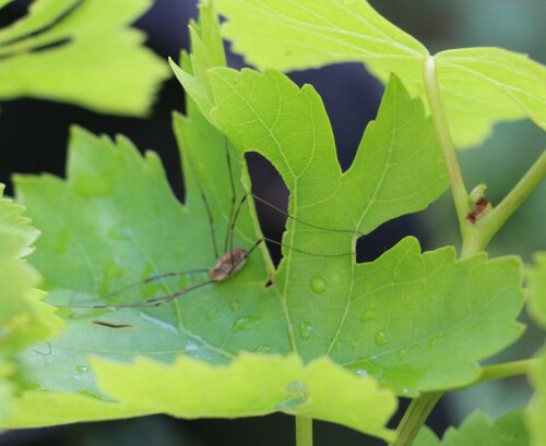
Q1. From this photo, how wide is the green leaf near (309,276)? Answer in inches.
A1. 5in

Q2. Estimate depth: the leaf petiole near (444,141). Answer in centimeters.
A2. 34cm

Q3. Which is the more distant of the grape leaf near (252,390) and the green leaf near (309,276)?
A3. the green leaf

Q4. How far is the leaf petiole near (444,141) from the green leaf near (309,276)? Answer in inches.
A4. 2in

